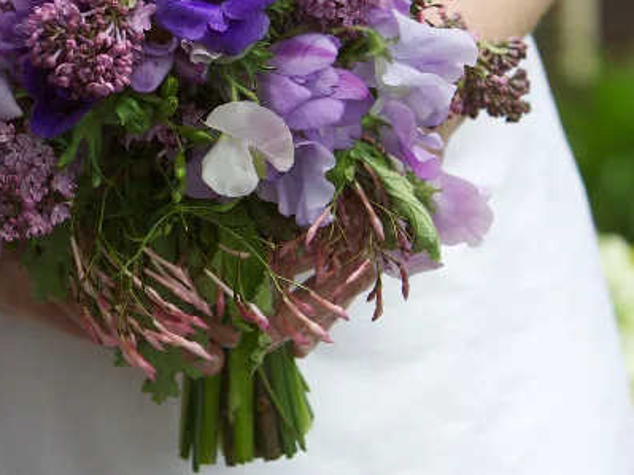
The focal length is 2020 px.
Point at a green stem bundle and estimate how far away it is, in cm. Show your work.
Pixel: (245, 410)
Edge pixels: (180, 440), (305, 383)
Size in pixels = √((305 - 180)² + (440 - 383)²) = 137 px
Physical size ≈ 7.0 cm
Depth = focal length × physical size / size in pixels = 2020 × 7.0 / 137 = 103.2 cm
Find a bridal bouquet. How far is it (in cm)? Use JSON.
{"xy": [193, 67], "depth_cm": 82.2}
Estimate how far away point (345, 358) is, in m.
1.099
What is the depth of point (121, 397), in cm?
106.7
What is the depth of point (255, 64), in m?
0.829
